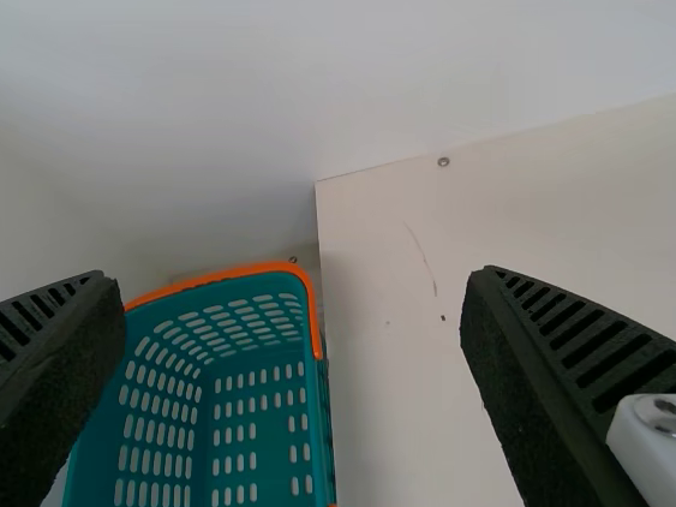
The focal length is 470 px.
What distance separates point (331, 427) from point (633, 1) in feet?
1.68

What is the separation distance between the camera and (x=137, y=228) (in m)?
0.71

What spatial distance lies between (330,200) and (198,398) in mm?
351

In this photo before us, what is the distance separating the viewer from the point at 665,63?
51.2 centimetres

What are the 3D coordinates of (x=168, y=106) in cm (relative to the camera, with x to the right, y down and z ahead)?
(-19.4, -16.9, 52.6)

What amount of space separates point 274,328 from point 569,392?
1.981 ft

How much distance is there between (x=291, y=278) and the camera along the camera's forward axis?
0.54 meters

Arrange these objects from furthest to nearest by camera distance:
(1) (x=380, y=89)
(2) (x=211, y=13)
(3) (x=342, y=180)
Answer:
(3) (x=342, y=180)
(1) (x=380, y=89)
(2) (x=211, y=13)

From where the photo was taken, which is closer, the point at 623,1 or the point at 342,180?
the point at 623,1

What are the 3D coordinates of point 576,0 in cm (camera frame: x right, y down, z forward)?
(23.0, -24.4, 44.7)

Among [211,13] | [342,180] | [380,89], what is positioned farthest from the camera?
[342,180]

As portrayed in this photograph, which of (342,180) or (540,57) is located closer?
(540,57)

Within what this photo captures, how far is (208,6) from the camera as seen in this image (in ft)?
1.42

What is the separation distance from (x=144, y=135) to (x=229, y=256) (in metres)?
0.28

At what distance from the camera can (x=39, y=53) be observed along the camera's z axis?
1.519ft

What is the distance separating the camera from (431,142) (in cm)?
59.3

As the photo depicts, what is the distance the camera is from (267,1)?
1.417ft

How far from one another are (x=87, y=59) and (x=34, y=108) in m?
0.10

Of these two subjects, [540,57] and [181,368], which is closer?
[540,57]

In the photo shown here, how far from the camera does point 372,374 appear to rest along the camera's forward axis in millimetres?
491

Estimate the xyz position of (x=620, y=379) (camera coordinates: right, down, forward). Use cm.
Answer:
(4.6, 2.0, 7.7)

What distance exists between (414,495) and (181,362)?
0.38 metres

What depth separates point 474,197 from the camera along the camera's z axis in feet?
1.84
